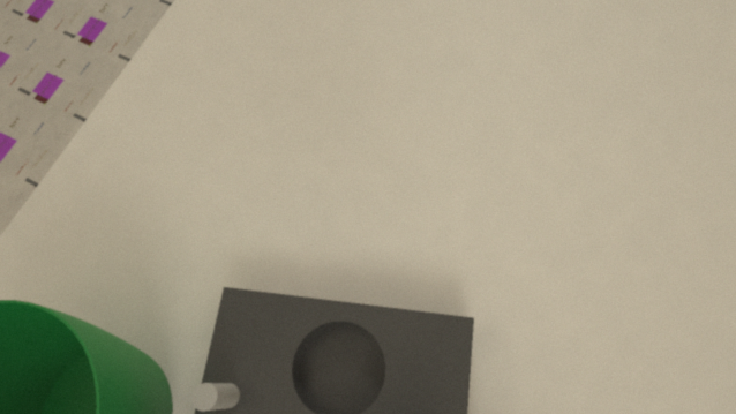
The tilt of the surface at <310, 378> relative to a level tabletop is 0 degrees.
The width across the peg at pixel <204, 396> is 13 millimetres.
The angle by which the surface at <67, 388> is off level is 0 degrees.
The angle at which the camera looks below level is 69 degrees.
